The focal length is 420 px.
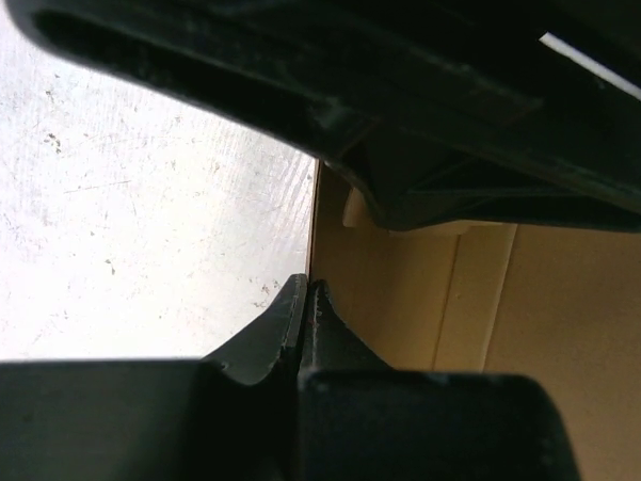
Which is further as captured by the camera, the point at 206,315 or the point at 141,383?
the point at 206,315

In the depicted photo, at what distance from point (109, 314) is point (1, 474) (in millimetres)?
270

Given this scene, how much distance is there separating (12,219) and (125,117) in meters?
0.115

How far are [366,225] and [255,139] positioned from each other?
7.7cm

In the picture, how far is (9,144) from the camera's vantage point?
0.247 m

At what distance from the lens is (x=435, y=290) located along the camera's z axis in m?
0.194

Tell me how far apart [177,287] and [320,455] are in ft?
0.776

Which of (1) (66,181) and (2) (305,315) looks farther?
(1) (66,181)

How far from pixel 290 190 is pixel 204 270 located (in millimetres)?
73

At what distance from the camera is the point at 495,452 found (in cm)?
2.9

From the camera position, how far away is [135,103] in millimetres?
218

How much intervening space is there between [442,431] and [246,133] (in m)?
0.194

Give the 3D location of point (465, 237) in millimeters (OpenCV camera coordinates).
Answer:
(64, -1, 186)

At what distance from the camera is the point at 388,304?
0.185 m

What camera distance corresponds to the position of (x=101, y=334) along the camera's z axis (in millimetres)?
279

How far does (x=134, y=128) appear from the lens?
0.222m

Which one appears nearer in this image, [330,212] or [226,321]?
[330,212]

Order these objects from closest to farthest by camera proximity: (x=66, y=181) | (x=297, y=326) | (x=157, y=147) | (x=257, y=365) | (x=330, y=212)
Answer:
1. (x=257, y=365)
2. (x=297, y=326)
3. (x=330, y=212)
4. (x=157, y=147)
5. (x=66, y=181)

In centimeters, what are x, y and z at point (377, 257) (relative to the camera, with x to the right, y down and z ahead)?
(2.4, 0.7, 17.6)

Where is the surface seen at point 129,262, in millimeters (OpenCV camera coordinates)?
(-115, 14, 253)

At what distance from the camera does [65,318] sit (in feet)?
0.928

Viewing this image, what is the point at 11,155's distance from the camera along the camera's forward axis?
249mm

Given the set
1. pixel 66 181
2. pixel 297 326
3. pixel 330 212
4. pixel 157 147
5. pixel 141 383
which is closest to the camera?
pixel 141 383
